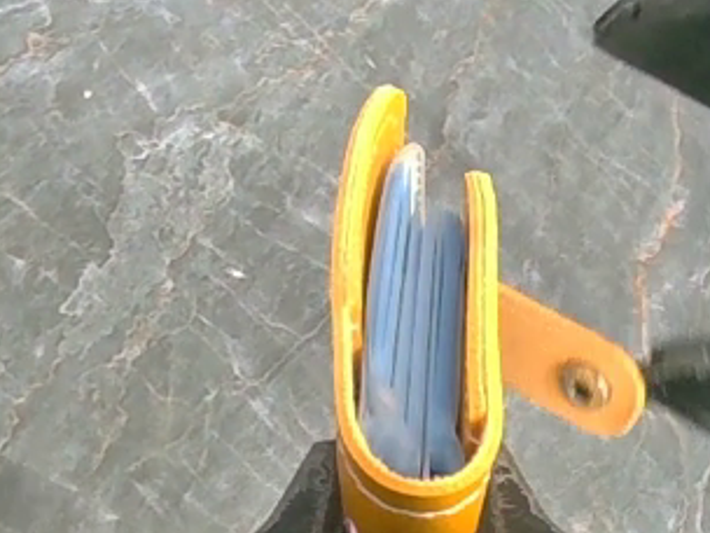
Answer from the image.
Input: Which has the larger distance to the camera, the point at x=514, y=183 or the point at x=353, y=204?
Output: The point at x=514, y=183
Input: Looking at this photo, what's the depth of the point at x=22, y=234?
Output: Approx. 31 cm
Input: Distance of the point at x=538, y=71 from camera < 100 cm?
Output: Yes
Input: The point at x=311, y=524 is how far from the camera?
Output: Approx. 11 cm
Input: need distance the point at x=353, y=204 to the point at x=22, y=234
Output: Approx. 21 cm
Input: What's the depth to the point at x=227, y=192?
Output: Approx. 35 cm
